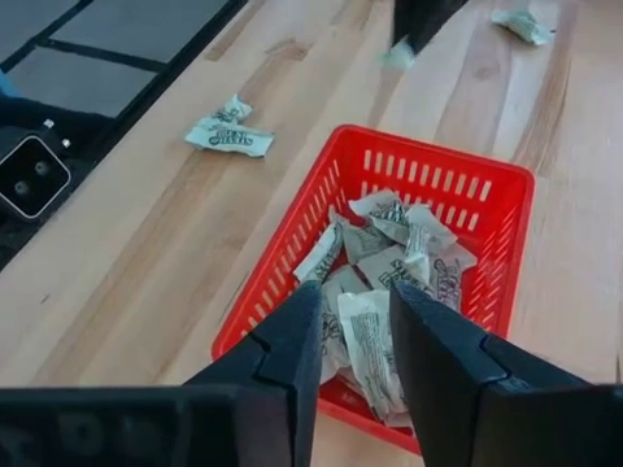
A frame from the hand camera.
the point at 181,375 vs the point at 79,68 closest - the point at 181,375
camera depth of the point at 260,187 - 302 millimeters
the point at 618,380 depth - 212 millimeters
